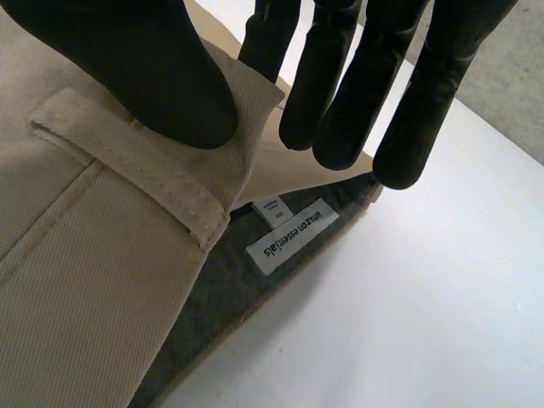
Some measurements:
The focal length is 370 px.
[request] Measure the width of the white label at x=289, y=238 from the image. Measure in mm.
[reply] Just about 16 mm.
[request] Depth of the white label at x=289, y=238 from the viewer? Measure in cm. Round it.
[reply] Somewhere near 20 cm.
